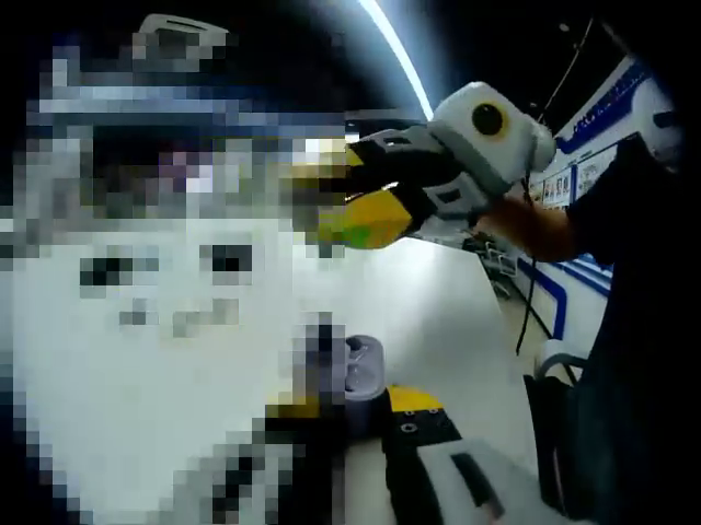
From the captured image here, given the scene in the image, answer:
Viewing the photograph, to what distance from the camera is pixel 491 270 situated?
2923 mm

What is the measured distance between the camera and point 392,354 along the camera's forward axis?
16.6 cm

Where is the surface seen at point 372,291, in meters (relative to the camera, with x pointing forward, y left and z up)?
(0.287, -0.019, -0.023)

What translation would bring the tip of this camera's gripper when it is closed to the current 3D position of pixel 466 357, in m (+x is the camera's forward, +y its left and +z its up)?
(0.045, -0.093, -0.020)

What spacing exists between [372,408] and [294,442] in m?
0.04

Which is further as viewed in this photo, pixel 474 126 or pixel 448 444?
pixel 474 126

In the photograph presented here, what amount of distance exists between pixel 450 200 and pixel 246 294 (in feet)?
0.69

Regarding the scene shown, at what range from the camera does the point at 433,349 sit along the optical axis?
0.585 feet

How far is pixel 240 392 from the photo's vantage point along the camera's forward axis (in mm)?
106

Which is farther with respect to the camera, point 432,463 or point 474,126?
point 474,126

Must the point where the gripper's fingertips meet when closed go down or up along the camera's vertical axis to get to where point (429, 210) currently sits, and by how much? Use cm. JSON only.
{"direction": "up", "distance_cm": 8.5}

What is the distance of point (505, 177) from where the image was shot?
0.12m

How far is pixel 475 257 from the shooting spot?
0.70 meters

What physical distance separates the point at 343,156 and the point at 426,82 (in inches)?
140.03

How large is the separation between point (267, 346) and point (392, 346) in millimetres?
96

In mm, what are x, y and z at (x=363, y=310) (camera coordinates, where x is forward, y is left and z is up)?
(234, -6, -38)

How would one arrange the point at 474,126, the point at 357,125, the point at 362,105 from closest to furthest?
the point at 474,126 < the point at 362,105 < the point at 357,125

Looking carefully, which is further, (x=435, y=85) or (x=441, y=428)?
(x=435, y=85)

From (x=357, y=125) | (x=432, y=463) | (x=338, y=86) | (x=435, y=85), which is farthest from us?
(x=357, y=125)

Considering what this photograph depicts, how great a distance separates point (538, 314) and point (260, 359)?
9.349ft

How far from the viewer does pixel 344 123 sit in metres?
3.97

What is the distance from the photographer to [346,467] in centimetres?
7.5

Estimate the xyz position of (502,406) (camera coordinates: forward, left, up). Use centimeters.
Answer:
(11.3, -9.7, -8.9)

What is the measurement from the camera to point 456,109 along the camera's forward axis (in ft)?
0.40

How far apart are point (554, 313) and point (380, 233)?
2.51 metres

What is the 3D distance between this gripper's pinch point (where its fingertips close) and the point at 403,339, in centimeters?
7.7

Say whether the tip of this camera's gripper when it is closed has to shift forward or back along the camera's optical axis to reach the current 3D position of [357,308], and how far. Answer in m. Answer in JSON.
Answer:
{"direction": "forward", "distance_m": 0.110}
